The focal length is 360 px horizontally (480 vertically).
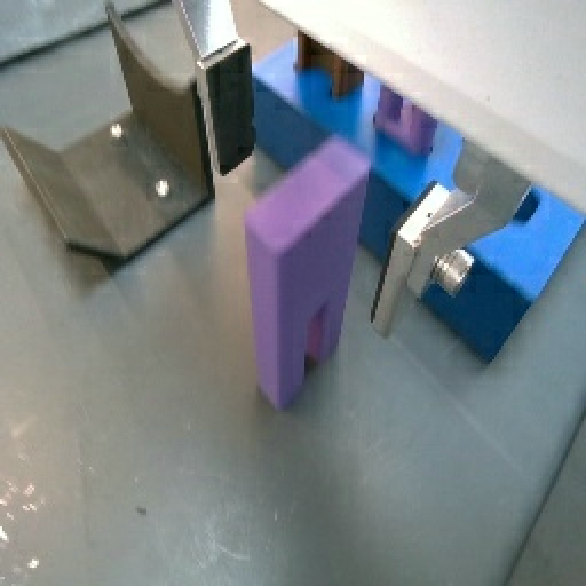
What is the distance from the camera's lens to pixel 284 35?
40.8 cm

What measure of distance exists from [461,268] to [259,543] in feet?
0.43

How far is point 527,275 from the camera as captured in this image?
183 mm

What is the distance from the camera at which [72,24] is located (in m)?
0.40

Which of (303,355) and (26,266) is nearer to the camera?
(303,355)

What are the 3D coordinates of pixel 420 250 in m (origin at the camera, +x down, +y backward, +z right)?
(-0.010, -0.111, 0.042)

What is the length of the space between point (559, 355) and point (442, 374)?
7.6 centimetres

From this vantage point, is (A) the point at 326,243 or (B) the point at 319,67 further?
(B) the point at 319,67

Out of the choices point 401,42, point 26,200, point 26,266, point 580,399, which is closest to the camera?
point 401,42

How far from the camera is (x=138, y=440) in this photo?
7.57 inches

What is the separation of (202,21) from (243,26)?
332mm

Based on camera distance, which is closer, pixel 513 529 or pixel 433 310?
pixel 513 529

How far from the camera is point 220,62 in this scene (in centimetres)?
13.3

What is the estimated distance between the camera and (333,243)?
14.9 cm

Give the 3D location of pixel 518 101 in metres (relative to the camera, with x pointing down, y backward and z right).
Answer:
(-0.025, -0.062, 0.041)

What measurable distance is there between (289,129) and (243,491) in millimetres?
191

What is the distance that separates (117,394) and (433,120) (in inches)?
8.75

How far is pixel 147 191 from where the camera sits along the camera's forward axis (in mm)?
274

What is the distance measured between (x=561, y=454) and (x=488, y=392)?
0.04 meters

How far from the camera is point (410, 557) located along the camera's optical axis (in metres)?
0.17

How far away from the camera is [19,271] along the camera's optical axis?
0.25 metres

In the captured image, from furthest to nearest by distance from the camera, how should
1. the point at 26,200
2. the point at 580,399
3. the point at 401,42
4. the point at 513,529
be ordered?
the point at 26,200, the point at 580,399, the point at 513,529, the point at 401,42

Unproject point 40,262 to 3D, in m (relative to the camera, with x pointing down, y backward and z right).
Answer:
(-0.016, -0.250, -0.174)
